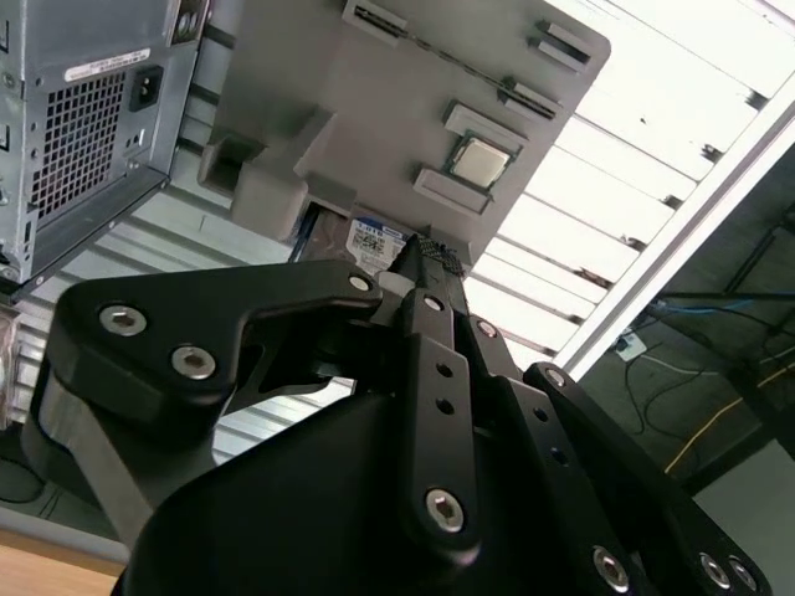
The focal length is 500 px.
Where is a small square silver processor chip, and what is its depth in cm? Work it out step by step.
Location: (478, 162)
Endpoints: (458, 152), (500, 174)
Size in the image = √((500 - 458)² + (174 - 152)²) = 47 px
True size ≈ 3.3 cm
Distance = focal length × true size / size in the image = 500 × 3.3 / 47 = 35.1 cm
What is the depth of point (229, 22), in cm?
31.3
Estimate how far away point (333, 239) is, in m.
0.306
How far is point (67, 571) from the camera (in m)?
0.921
